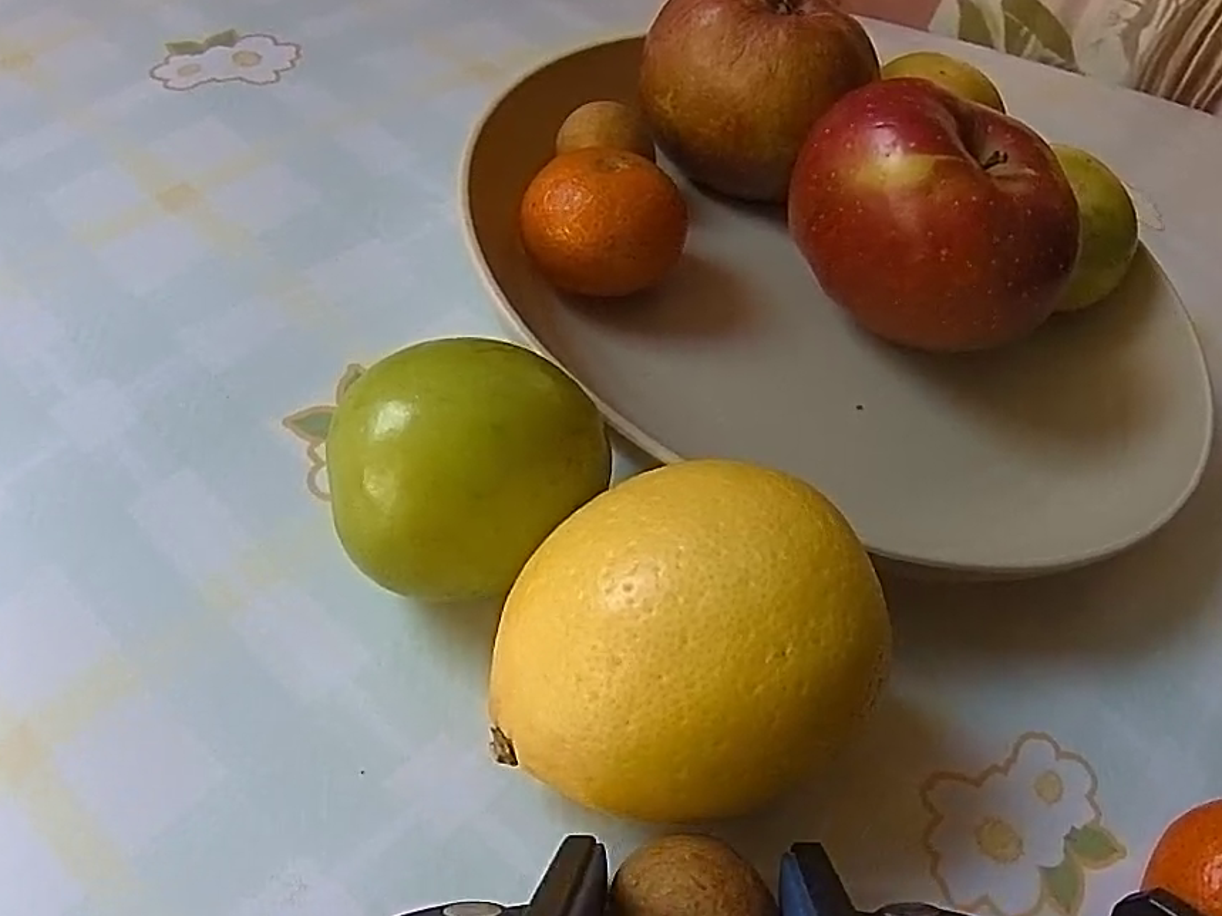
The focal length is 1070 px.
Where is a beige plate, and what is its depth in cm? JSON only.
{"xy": [1034, 455], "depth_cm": 25.0}
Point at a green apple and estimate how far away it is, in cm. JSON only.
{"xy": [465, 448], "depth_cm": 16.3}
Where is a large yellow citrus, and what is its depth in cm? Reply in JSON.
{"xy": [694, 635], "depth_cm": 14.5}
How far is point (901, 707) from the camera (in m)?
0.207
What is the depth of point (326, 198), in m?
0.245
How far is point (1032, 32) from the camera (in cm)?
51.9
